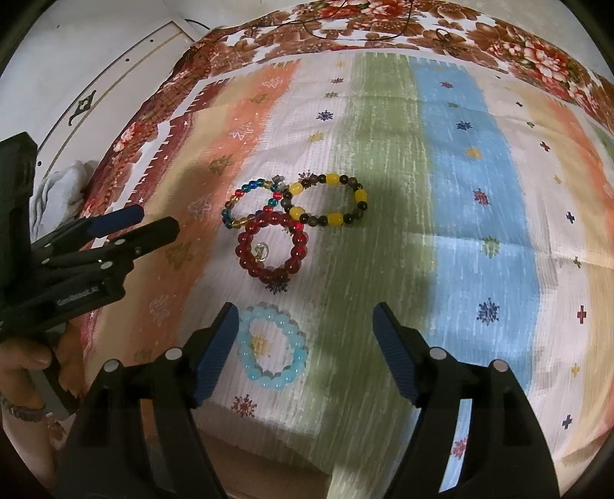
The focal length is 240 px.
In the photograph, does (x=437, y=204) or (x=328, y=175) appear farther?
(x=328, y=175)

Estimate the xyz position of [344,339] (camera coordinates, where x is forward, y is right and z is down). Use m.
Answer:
(0.175, 0.029, 0.072)

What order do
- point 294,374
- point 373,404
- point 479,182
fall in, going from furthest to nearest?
point 479,182
point 294,374
point 373,404

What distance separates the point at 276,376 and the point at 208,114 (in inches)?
17.55

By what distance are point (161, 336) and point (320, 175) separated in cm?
24.7

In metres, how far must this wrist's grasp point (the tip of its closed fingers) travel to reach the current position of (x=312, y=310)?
0.064

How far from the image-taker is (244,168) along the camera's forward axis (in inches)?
11.04

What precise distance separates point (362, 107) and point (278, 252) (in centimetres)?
23.1

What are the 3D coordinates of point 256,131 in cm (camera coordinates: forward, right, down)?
(30.8, -7.4, -17.1)

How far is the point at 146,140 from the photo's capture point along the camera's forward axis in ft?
1.382

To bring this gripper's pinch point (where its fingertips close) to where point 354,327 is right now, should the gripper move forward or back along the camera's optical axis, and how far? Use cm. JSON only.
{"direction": "forward", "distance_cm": 4.8}

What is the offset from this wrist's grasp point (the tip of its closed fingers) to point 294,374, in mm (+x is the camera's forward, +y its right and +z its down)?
(43, -11, 66)

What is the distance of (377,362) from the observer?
16.1 cm

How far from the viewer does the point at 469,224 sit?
0.182 meters

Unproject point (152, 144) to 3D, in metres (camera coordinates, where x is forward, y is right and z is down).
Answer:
(0.403, -0.342, -0.232)

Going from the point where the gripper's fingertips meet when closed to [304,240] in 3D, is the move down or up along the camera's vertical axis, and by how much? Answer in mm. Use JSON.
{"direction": "up", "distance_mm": 44}

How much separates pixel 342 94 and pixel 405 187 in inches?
7.82

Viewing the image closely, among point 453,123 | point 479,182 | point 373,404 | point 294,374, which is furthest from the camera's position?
point 453,123

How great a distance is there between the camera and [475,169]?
0.201 meters

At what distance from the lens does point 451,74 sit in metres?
0.276

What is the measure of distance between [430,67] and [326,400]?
519 mm

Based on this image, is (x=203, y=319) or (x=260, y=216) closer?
(x=203, y=319)

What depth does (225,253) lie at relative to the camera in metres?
0.236

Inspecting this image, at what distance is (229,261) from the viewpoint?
231 mm

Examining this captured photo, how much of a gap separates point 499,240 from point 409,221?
0.094 m

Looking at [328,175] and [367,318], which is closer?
[367,318]

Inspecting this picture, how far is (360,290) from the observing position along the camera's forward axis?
18.8 cm
